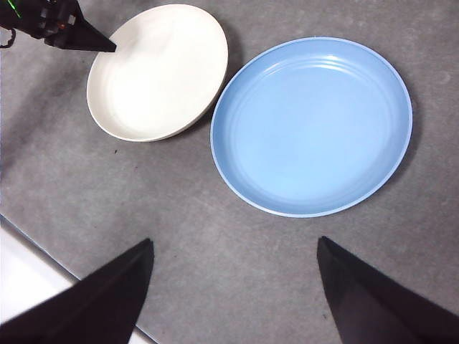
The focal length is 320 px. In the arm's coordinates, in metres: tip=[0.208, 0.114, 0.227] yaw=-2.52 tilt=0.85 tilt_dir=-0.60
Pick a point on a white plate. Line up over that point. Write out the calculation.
White plate: at (154, 72)
Going straight down, the gripper lands at: (314, 287)
Offset right in the image ≈ -0.184 m
Offset up in the image ≈ 0.276 m
Image right, in the arm's axes = (cos(yaw), sin(yaw)) = (cos(-2.52), sin(-2.52)) = (-0.813, -0.582)
Image up, in the arm's axes = (-sin(yaw), cos(yaw)) = (0.582, -0.813)
Move = offset right × image right + offset up × image up = -0.184 × (-0.813, -0.582) + 0.276 × (0.582, -0.813) = (0.310, -0.117) m
Goal = tip + move = (0.208, 0.114) + (0.310, -0.117) = (0.518, -0.003) m
Distance to move = √(0.310² + (-0.117)²) = 0.331 m
Lined up before moving (within 0.02 m)? 0.331 ≥ 0.02, so no
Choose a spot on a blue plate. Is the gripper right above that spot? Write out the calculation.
Blue plate: at (312, 125)
Going straight down, the gripper lands at: (314, 287)
Offset right in the image ≈ 0.014 m
Offset up in the image ≈ 0.161 m
Image right, in the arm's axes = (cos(yaw), sin(yaw)) = (cos(-2.52), sin(-2.52)) = (-0.813, -0.582)
Image up, in the arm's axes = (-sin(yaw), cos(yaw)) = (0.582, -0.813)
Move = offset right × image right + offset up × image up = 0.014 × (-0.813, -0.582) + 0.161 × (0.582, -0.813) = (0.082, -0.139) m
Goal = tip + move = (0.208, 0.114) + (0.082, -0.139) = (0.290, -0.025) m
Distance to move = √(0.082² + (-0.139)²) = 0.161 m
Lined up (within 0.02 m)? 0.161 ≥ 0.02, so no
